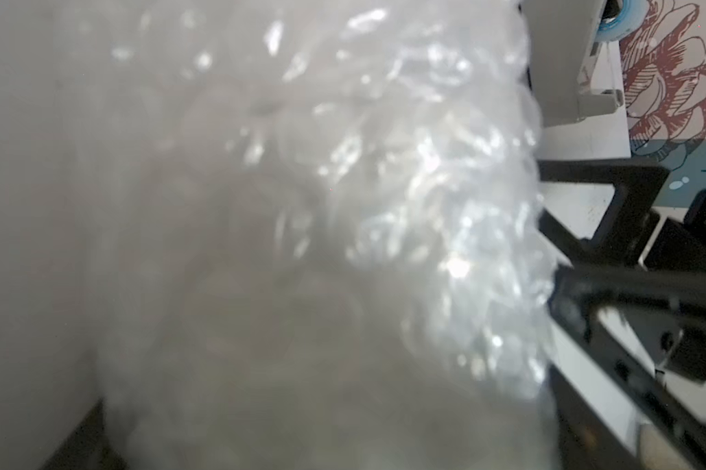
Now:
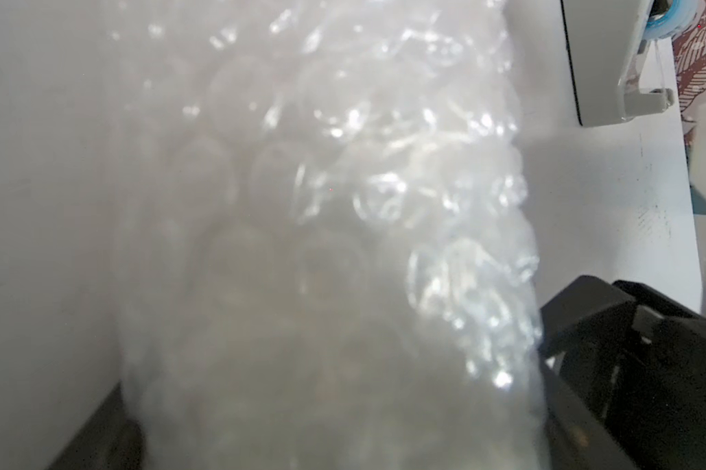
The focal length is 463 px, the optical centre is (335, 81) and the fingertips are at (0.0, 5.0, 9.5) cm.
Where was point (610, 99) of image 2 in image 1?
[566, 100]
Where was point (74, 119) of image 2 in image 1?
out of view
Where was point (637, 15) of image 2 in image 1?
[590, 18]
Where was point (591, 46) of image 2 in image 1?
[547, 50]
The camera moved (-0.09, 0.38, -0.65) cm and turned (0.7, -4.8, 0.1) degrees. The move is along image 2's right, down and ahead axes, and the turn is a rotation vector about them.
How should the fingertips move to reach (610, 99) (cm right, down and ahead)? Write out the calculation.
In image 1: (566, 100)
Lens distortion: small
Without the rotation = (566, 100) rotated by (-0.7, 4.8, -0.1) degrees = (617, 106)
Parallax in x = 617 - 610 = 7 px, too small to triangulate
Depth: about 28.1 cm
Right of the camera = (x - centre x) * depth / focal length = (610 - 335) * 28.1 / 463 = 16.7 cm
Down from the camera = (y - centre y) * depth / focal length = (99 - 81) * 28.1 / 463 = 1.1 cm
From the fingertips = (right, down, depth) - fingertips = (16.7, 1.1, 28.1) - (0.0, 5.0, 9.5) = (16.7, -3.9, 18.6) cm
Between the fingers? no
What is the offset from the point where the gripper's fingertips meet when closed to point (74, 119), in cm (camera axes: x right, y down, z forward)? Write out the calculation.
In image 1: out of view, so can't triangulate
Depth: about 8.5 cm
Right of the camera = (x - centre x) * depth / focal length = (74 - 335) * 8.5 / 463 = -4.8 cm
Down from the camera = (y - centre y) * depth / focal length = (119 - 81) * 8.5 / 463 = 0.7 cm
From the fingertips = (right, down, depth) - fingertips = (-4.8, 0.7, 8.5) - (0.0, 5.0, 9.5) = (-4.8, -4.3, -1.0) cm
Between the fingers? no
